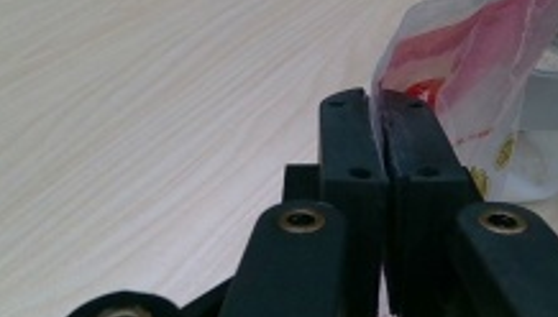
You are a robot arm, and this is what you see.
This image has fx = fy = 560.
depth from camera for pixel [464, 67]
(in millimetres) The camera is separated from pixel [464, 67] by 121 millimetres.
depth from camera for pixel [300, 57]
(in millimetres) The camera is separated from pixel [300, 57] by 404 millimetres.
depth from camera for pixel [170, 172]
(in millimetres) The camera is separated from pixel [170, 172] by 334 millimetres.
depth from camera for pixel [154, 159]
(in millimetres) The camera is separated from pixel [154, 159] by 340 millimetres.
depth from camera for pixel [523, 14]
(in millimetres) The camera is separated from pixel [523, 14] by 123 millimetres.
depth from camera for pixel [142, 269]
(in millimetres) The camera is separated from pixel [142, 269] by 292 millimetres.
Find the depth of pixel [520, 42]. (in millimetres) In camera coordinates, pixel [520, 42] has a depth of 132 millimetres.
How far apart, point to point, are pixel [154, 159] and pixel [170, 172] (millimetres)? The straight-line distance between pixel [154, 159] and pixel [170, 172] is 14 millimetres.
